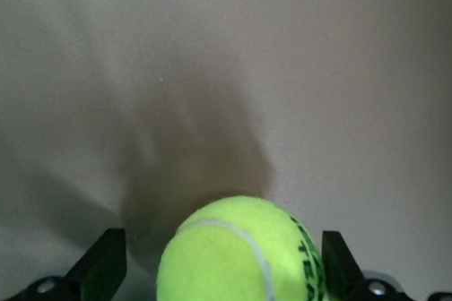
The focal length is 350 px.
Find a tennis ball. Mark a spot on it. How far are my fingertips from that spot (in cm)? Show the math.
Where the fingertips would meet: pixel (226, 239), depth: about 16.4 cm
Tennis ball: pixel (240, 264), depth: about 11.7 cm
Ahead = object depth - fingertip depth = 11.7 - 16.4 = -4.7 cm
Right of the fingertips: about 0.8 cm
Down from the fingertips: about -0.8 cm
Straight-line distance = sqrt(ahead^2 + right^2 + down^2) = sqrt((-4.7)^2 + 0.8^2 + (-0.8)^2) = 4.8 cm
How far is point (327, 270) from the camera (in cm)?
13.7
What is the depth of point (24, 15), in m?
0.12
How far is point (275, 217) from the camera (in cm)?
13.4
